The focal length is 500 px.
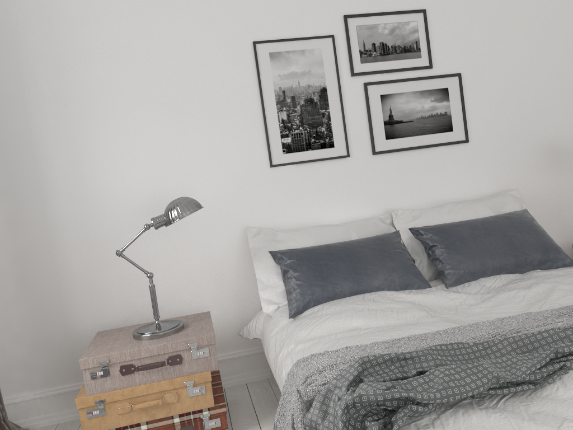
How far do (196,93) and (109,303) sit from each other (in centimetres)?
141

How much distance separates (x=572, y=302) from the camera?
220 centimetres

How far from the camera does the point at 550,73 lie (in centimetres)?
362

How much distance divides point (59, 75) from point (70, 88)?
93 millimetres

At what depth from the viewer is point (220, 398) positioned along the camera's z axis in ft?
8.47

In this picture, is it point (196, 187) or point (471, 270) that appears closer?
point (471, 270)

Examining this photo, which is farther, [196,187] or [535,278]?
[196,187]

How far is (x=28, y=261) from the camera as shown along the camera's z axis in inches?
117

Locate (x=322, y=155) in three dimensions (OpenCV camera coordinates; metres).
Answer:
(0.24, -0.39, 3.30)

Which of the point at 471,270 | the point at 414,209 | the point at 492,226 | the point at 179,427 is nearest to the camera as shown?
the point at 179,427

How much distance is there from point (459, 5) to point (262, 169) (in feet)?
5.93

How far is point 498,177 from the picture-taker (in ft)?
11.7

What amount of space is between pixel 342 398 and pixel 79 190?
85.5 inches

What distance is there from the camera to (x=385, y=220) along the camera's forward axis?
3304mm

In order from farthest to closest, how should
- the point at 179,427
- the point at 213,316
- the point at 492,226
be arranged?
1. the point at 213,316
2. the point at 492,226
3. the point at 179,427

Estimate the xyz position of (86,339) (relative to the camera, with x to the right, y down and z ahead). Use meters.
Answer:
(-1.23, 0.76, 3.05)

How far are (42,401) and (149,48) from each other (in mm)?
2246

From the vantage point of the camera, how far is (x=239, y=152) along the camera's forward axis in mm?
3193

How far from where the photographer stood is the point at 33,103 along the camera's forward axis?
2945 millimetres

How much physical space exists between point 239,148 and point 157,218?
82 centimetres

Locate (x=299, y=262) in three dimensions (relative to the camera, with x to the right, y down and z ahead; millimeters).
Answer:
(73, 262, 2755)

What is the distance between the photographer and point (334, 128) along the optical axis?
130 inches
